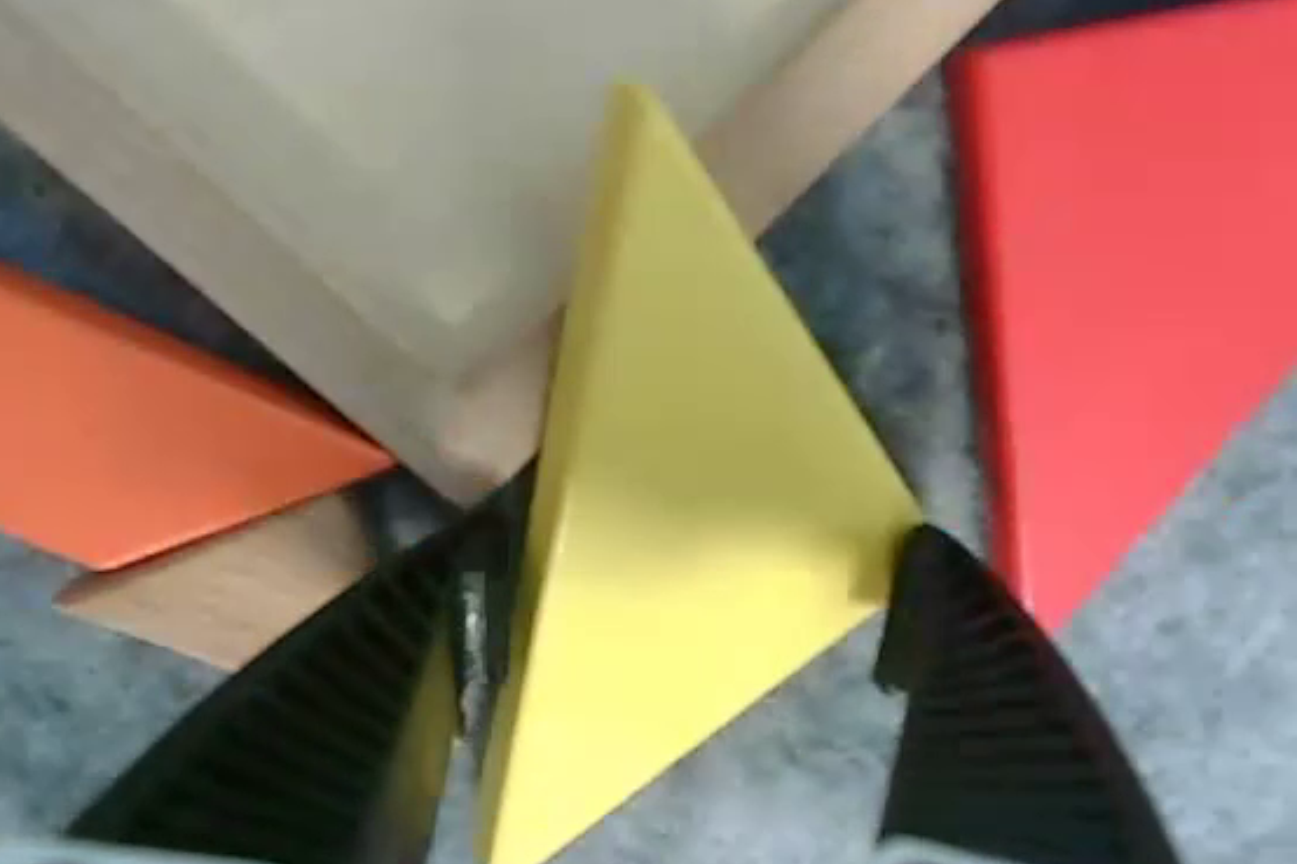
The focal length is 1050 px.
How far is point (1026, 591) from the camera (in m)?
0.117
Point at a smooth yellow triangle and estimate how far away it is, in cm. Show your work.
Position in the image: (722, 509)
Opposite edges: (537, 487), (894, 551)
Size in the image = sqrt((894 - 537)^2 + (551 - 487)^2) = 363 px
Real size ≈ 4.0 cm
Depth = focal length * real size / size in the image = 1050 * 4.0 / 363 = 11.6 cm
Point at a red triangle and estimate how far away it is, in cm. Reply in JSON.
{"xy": [1127, 148], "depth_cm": 10.3}
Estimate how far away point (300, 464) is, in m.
0.109
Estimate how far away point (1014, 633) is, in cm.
9.5
